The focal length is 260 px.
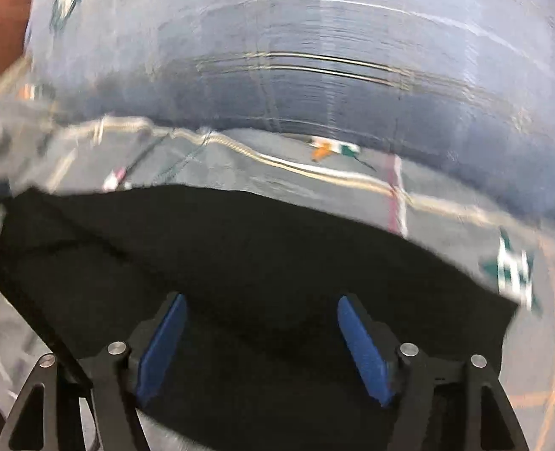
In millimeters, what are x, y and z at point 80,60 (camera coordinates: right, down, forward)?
(-337, -291, 287)

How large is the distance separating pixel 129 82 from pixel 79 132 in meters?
0.174

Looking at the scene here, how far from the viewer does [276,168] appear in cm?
26.9

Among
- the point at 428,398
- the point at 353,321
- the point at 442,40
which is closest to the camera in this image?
the point at 428,398

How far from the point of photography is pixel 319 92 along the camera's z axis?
0.851 feet

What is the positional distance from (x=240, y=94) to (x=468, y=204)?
0.988 ft

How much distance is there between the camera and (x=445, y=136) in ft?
0.774

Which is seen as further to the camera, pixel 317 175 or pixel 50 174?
pixel 50 174

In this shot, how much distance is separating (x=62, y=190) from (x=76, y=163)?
59 millimetres

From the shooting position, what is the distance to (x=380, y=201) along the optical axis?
0.770ft

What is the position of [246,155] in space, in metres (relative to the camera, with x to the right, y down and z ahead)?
(-0.034, -0.079, 0.285)

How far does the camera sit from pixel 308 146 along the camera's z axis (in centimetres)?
29.7

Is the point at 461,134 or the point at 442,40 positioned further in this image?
the point at 461,134

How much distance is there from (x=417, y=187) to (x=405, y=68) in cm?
12.8

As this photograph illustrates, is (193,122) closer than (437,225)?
No

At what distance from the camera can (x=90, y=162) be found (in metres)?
0.305

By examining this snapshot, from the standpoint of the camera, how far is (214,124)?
0.331m

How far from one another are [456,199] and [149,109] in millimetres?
434

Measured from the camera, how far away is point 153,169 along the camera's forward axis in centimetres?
28.0

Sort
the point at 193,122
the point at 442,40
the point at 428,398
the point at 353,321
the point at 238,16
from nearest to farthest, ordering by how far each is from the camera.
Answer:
the point at 428,398 < the point at 353,321 < the point at 442,40 < the point at 238,16 < the point at 193,122

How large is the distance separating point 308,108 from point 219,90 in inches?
4.43

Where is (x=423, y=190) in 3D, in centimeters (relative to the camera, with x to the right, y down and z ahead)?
(16.1, -3.8, 25.2)

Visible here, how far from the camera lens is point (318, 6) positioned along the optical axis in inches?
7.63
